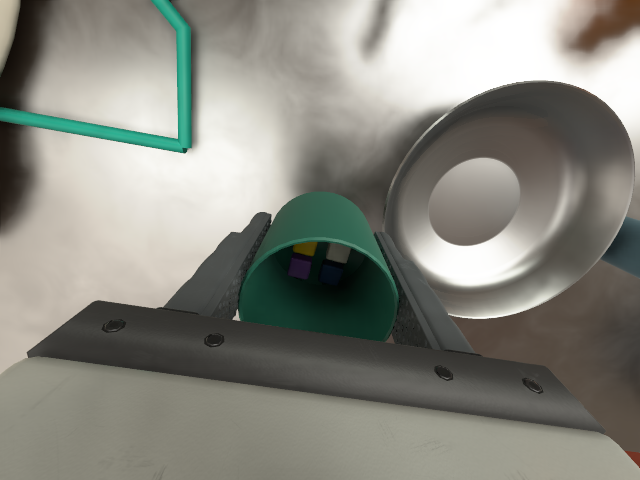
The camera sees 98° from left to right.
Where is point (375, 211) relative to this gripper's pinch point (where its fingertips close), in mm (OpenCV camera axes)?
(56, -27, 79)

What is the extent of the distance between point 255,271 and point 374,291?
7.2 centimetres

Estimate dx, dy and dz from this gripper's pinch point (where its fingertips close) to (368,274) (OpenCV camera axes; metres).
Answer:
(0.032, 0.026, -0.017)

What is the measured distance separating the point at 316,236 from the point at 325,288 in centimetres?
10.5

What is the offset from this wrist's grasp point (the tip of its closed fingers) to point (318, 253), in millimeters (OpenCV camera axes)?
(-2, 12, 3)

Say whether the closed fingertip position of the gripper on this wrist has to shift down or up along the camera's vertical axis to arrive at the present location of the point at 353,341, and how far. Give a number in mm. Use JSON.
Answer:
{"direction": "down", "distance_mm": 30}

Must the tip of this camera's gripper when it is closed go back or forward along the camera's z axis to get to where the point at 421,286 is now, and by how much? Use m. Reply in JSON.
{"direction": "back", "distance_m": 0.072}

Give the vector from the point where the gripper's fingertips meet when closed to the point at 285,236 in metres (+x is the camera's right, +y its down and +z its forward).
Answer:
(-0.016, 0.000, -0.082)

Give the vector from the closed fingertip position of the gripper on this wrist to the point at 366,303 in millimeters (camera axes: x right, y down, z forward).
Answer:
(28, 41, -35)

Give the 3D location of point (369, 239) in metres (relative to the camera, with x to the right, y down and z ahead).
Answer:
(0.025, 0.000, 0.141)

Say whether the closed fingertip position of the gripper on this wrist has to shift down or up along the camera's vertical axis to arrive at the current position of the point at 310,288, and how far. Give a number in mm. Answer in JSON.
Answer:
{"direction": "down", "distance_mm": 39}

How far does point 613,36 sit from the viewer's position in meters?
0.23

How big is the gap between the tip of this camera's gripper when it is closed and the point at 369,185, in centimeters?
9.9

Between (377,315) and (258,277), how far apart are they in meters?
0.07

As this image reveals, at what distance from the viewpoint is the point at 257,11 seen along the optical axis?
224mm

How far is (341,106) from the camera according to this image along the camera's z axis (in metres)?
0.25

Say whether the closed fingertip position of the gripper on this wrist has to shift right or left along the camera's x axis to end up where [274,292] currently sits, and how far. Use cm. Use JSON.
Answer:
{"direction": "left", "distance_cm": 3.1}

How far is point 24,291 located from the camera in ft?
1.07

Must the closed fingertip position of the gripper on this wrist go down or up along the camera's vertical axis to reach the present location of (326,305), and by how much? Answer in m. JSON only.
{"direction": "down", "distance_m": 0.048}

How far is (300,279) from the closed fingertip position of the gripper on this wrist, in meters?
0.04
